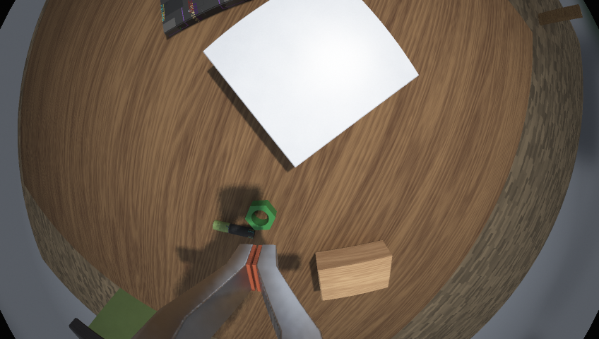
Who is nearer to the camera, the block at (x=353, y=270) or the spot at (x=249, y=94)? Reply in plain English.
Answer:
Comparing the block at (x=353, y=270) with the spot at (x=249, y=94), the nearer to the camera is the spot at (x=249, y=94).
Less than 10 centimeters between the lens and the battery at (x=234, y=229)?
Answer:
no
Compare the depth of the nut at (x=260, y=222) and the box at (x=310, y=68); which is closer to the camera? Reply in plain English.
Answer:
From the camera's viewpoint, the closer of the nut at (x=260, y=222) and the box at (x=310, y=68) is the box.
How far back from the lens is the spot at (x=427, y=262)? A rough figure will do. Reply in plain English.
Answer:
Along the camera's viewing axis, the spot at (x=427, y=262) is 22 centimeters out.
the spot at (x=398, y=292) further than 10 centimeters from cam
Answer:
yes
